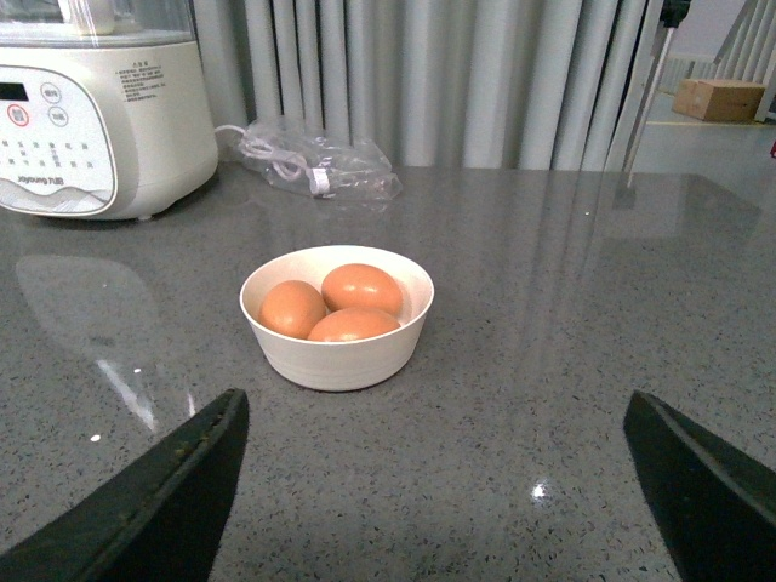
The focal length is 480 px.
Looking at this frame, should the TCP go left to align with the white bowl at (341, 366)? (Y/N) Y
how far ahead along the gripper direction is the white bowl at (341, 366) Something like 0.130 m.
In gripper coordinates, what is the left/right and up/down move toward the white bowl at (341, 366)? Shift 0.034 m to the left and 0.093 m down.
